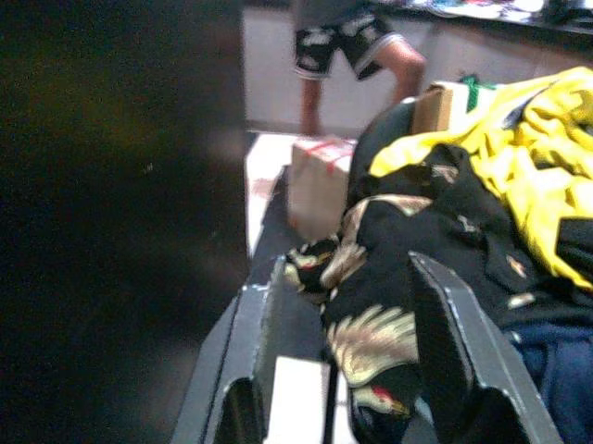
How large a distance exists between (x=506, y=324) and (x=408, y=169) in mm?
170

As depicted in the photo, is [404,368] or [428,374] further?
[404,368]

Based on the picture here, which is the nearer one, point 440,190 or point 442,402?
point 442,402

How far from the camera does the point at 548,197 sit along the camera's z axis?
36.5 centimetres

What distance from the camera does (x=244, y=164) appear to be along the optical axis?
528mm

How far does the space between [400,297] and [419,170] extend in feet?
0.447

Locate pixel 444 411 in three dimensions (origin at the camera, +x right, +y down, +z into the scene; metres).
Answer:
(0.029, 0.039, 0.078)

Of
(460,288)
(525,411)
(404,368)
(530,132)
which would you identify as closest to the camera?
(525,411)

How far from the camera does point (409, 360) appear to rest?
29.1 centimetres

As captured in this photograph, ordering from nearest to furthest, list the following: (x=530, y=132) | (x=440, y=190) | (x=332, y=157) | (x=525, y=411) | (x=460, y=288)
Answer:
1. (x=525, y=411)
2. (x=460, y=288)
3. (x=440, y=190)
4. (x=530, y=132)
5. (x=332, y=157)

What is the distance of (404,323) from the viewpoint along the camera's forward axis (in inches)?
11.57

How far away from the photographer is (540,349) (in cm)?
27.5

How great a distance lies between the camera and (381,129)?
613mm

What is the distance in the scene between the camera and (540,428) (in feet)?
0.197

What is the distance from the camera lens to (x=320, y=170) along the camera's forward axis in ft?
4.036

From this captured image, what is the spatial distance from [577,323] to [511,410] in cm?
28.1

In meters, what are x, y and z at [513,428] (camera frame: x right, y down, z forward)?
(0.034, 0.033, 0.061)

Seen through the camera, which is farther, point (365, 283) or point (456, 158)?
point (456, 158)

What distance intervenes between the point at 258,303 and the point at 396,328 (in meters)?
0.238

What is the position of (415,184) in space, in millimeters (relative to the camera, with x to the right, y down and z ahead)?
(112, -37, 373)

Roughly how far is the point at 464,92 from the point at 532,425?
52.6cm

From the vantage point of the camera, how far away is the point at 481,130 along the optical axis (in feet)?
1.560

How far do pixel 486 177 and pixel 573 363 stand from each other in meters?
0.237
